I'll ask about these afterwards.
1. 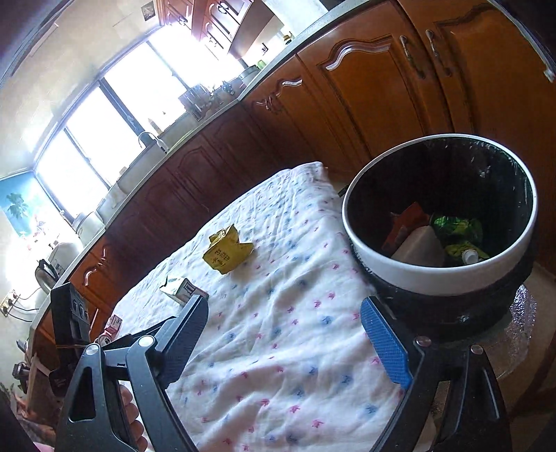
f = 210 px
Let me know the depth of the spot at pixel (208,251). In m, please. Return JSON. {"value_m": 0.288}
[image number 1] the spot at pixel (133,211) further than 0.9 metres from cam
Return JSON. {"value": true}
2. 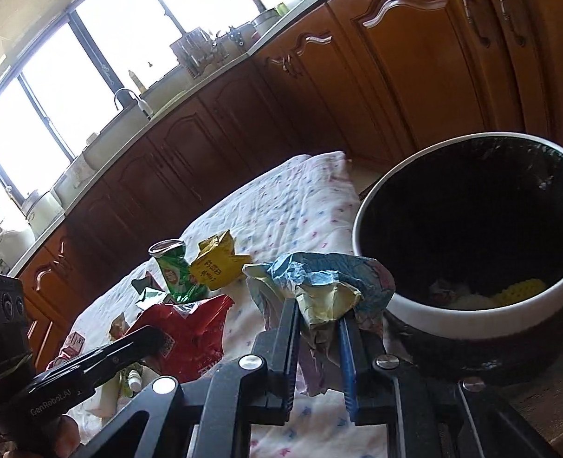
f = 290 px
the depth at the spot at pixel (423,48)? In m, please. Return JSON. {"value_m": 0.480}
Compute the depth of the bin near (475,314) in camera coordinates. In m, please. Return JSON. {"value_m": 0.118}
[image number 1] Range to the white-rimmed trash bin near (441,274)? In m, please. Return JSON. {"value_m": 0.103}
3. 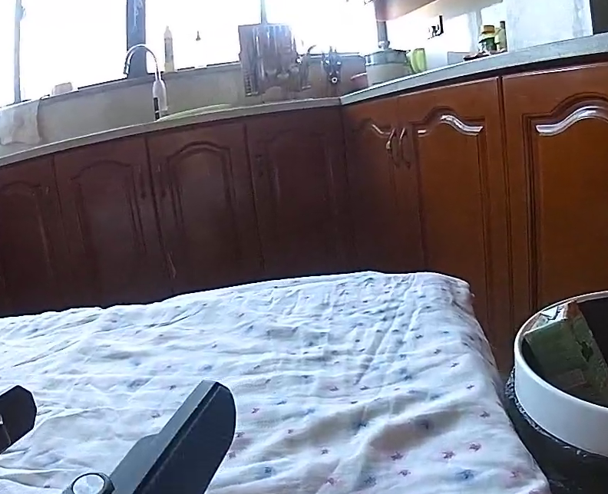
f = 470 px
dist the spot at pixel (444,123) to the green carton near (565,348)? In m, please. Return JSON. {"value_m": 0.915}
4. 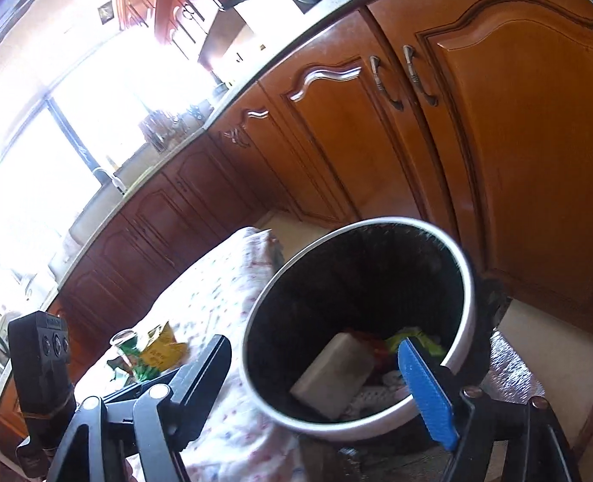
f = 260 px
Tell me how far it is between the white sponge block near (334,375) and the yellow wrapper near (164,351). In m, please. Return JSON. {"value_m": 0.240}
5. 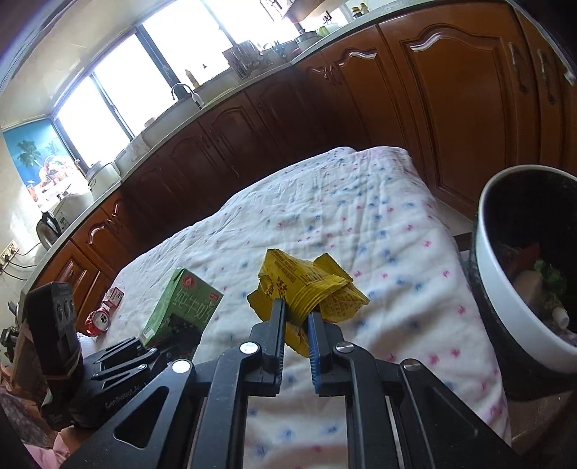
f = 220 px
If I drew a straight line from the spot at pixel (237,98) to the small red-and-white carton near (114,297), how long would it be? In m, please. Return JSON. {"value_m": 1.341}
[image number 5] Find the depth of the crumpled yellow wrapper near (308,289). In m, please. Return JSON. {"value_m": 0.115}
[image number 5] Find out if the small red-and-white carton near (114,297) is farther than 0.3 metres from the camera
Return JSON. {"value": true}
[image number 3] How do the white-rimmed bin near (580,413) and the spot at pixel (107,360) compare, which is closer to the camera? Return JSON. {"value": "white-rimmed bin near (580,413)"}
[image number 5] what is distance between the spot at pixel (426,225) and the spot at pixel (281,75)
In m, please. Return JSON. {"value_m": 1.499}
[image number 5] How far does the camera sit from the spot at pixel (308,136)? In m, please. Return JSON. {"value_m": 1.441}
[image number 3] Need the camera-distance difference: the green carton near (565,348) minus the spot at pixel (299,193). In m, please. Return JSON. {"value_m": -1.497}
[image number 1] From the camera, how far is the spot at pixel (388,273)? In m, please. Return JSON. {"value_m": 0.143}
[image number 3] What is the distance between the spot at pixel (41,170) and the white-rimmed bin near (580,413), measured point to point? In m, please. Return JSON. {"value_m": 1.782}
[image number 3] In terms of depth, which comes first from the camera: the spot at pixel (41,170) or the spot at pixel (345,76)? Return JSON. {"value": "spot at pixel (41,170)"}
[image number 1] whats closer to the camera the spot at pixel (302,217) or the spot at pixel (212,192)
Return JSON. {"value": "spot at pixel (302,217)"}
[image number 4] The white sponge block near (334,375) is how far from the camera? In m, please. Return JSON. {"value_m": 0.223}
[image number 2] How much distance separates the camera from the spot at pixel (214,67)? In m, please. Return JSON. {"value_m": 1.730}
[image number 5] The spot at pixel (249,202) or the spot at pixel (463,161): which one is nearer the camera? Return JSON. {"value": "spot at pixel (249,202)"}
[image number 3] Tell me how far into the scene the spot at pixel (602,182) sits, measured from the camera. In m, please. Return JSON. {"value_m": 0.654}
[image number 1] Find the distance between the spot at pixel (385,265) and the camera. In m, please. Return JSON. {"value_m": 0.138}
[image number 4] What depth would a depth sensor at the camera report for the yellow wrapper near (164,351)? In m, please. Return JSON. {"value_m": 0.311}
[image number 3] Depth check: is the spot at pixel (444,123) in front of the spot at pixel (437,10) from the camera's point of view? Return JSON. {"value": true}
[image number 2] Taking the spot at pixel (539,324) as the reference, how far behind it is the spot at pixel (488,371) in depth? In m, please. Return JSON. {"value_m": 0.033}
